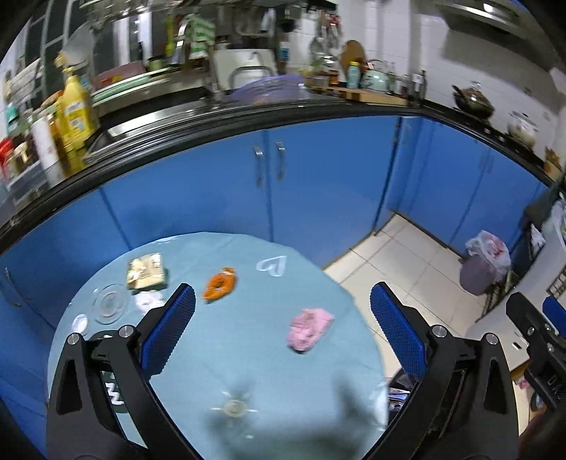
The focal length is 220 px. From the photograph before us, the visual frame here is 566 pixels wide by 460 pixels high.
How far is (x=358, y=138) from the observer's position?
2.270 ft

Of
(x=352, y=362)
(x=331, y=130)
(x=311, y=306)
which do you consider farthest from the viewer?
(x=331, y=130)

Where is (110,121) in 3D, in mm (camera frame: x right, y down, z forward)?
(-650, -401, 559)

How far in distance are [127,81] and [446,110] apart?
188.4 cm

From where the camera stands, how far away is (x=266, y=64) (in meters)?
0.78

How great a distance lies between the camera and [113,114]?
562 millimetres

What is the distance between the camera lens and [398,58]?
1037 millimetres

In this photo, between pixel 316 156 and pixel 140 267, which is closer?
pixel 140 267

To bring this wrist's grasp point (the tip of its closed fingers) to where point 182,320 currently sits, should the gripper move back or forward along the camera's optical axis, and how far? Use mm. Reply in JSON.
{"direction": "back", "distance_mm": 37}

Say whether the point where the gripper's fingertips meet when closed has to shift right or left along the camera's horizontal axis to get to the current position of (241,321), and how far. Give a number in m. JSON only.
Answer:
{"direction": "left", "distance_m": 0.056}

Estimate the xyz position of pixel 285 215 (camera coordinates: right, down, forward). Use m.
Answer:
(0.009, -0.039, 0.663)

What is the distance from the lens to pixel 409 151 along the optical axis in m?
1.04

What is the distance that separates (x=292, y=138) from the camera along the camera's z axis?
0.52 metres

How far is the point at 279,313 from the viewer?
0.937 ft

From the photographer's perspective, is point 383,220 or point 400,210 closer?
point 383,220

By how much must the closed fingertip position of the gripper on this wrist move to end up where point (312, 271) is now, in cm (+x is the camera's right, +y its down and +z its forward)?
(4.8, 3.5, 21.5)

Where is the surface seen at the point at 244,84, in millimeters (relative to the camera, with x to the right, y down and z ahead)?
(-155, -601, 761)

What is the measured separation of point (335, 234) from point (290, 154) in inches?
19.87

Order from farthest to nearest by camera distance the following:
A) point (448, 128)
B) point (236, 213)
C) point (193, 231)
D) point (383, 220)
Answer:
1. point (383, 220)
2. point (448, 128)
3. point (236, 213)
4. point (193, 231)

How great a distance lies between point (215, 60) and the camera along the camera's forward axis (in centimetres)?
64.7

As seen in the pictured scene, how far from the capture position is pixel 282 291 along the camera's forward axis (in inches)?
12.40

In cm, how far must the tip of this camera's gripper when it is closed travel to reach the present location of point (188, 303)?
5.7

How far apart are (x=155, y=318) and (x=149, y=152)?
35.6cm

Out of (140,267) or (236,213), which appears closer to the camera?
(140,267)

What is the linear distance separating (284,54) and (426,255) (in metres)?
1.39

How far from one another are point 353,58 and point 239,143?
127.2cm

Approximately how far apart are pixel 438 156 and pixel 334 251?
852mm
